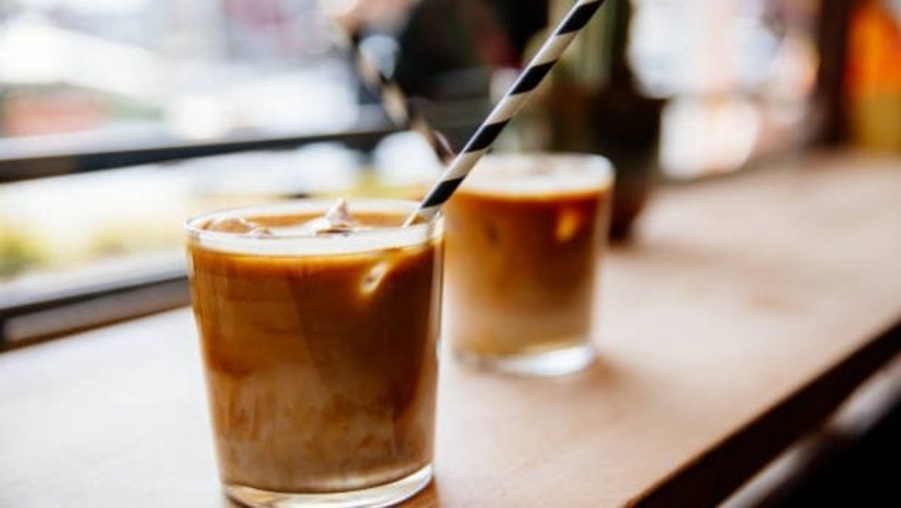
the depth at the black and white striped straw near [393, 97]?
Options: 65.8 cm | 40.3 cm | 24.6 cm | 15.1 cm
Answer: 65.8 cm
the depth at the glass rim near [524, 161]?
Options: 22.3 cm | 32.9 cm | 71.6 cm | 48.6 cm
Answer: 71.6 cm
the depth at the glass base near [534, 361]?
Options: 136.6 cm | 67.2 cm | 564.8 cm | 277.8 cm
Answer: 67.2 cm
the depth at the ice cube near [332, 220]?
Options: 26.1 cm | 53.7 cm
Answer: 53.7 cm
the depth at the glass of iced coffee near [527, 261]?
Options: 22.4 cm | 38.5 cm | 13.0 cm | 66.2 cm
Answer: 66.2 cm
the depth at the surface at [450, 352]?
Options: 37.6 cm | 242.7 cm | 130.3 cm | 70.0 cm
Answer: 70.0 cm
